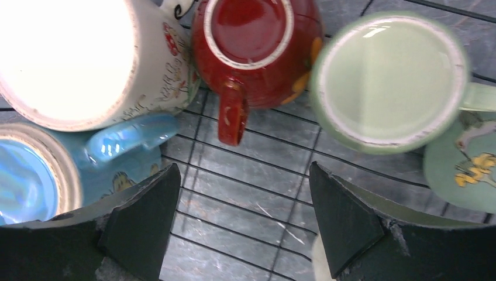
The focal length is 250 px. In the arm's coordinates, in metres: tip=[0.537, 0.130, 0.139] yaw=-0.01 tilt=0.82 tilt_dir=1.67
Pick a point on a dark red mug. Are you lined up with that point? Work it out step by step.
Dark red mug: at (257, 37)
Spot straight below the gripper: (258, 149)
Error right in the picture ≈ 0.006 m
Error up in the picture ≈ 0.080 m
Picture right, in the arm's axes = (cos(yaw), sin(yaw)) = (cos(-0.01), sin(-0.01)) = (1.000, -0.010)
Picture up, in the arm's axes = (-sin(yaw), cos(yaw)) = (0.010, 1.000)
Move = error right × picture right + error up × picture up = 0.006 × (1.000, -0.010) + 0.080 × (0.010, 1.000) = (0.007, 0.080) m
Target = tip + move = (0.537, 0.130) + (0.007, 0.080) = (0.544, 0.210) m
Distance to move = √(0.007² + 0.080²) = 0.080 m
Lined up (within 0.02 m)? 0.080 ≥ 0.02, so no
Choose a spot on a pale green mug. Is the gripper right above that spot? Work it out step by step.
Pale green mug: at (391, 88)
Spot straight below the gripper: (258, 149)
Error right in the picture ≈ 0.082 m
Error up in the picture ≈ 0.047 m
Picture right, in the arm's axes = (cos(yaw), sin(yaw)) = (cos(-0.01), sin(-0.01)) = (1.000, -0.010)
Picture up, in the arm's axes = (-sin(yaw), cos(yaw)) = (0.010, 1.000)
Move = error right × picture right + error up × picture up = 0.082 × (1.000, -0.010) + 0.047 × (0.010, 1.000) = (0.082, 0.046) m
Target = tip + move = (0.537, 0.130) + (0.082, 0.046) = (0.619, 0.176) m
Distance to move = √(0.082² + 0.046²) = 0.094 m
Lined up (within 0.02 m)? 0.094 ≥ 0.02, so no
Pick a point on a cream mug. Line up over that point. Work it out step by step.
Cream mug: at (97, 69)
Spot straight below the gripper: (258, 149)
Error right in the picture ≈ -0.082 m
Error up in the picture ≈ 0.057 m
Picture right, in the arm's axes = (cos(yaw), sin(yaw)) = (cos(-0.01), sin(-0.01)) = (1.000, -0.010)
Picture up, in the arm's axes = (-sin(yaw), cos(yaw)) = (0.010, 1.000)
Move = error right × picture right + error up × picture up = -0.082 × (1.000, -0.010) + 0.057 × (0.010, 1.000) = (-0.081, 0.058) m
Target = tip + move = (0.537, 0.130) + (-0.081, 0.058) = (0.456, 0.188) m
Distance to move = √((-0.081)² + 0.058²) = 0.100 m
Lined up already (within 0.02 m)? 0.100 ≥ 0.02, so no
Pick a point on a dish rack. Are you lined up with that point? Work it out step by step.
Dish rack: at (243, 233)
Spot straight below the gripper: (258, 149)
Error right in the picture ≈ -0.017 m
Error up in the picture ≈ -0.094 m
Picture right, in the arm's axes = (cos(yaw), sin(yaw)) = (cos(-0.01), sin(-0.01)) = (1.000, -0.010)
Picture up, in the arm's axes = (-sin(yaw), cos(yaw)) = (0.010, 1.000)
Move = error right × picture right + error up × picture up = -0.017 × (1.000, -0.010) + (-0.094) × (0.010, 1.000) = (-0.018, -0.094) m
Target = tip + move = (0.537, 0.130) + (-0.018, -0.094) = (0.519, 0.036) m
Distance to move = √((-0.018)² + (-0.094)²) = 0.096 m
Lined up (within 0.02 m)? 0.096 ≥ 0.02, so no
